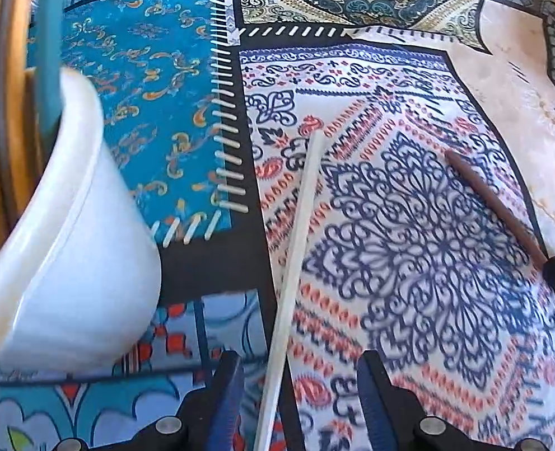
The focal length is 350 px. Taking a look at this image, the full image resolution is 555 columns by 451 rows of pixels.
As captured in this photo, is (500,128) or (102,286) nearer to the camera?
(102,286)

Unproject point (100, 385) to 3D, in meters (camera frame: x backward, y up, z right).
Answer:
(-0.122, -0.066, -0.078)

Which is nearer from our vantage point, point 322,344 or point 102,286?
point 102,286

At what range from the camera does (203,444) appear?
0.067 m

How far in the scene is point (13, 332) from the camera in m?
0.053

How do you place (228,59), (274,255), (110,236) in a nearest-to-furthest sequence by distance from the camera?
(110,236) < (274,255) < (228,59)

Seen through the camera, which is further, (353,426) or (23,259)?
(353,426)

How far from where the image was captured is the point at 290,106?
19.6 centimetres

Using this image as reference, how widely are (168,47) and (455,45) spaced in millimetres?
233

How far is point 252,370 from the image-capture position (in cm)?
13.1

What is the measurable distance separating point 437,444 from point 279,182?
0.443ft

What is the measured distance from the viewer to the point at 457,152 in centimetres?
19.1

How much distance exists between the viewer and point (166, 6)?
0.805 feet

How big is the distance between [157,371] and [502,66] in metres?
0.367

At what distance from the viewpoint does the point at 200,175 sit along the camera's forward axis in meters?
0.170

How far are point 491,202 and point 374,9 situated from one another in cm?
21.2

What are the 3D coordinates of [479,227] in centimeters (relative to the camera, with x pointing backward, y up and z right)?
(-16.9, 0.2, 11.2)

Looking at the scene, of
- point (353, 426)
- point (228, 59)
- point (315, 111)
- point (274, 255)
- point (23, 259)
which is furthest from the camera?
point (228, 59)

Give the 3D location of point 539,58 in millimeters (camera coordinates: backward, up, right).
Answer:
(-269, 203, 284)

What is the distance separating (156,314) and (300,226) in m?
0.076

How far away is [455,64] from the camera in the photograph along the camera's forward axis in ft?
0.781

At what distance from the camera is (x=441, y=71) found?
23.3cm

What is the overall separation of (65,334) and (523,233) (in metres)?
0.228
